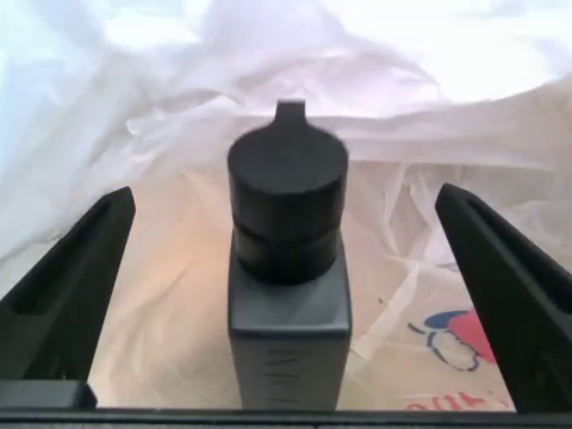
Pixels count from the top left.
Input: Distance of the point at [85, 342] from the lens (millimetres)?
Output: ~83mm
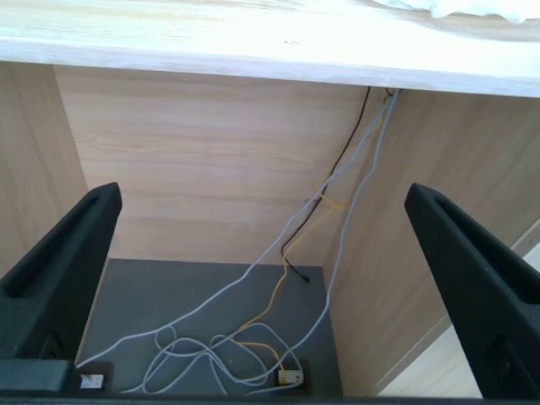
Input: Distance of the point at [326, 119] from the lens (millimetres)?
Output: ~924mm
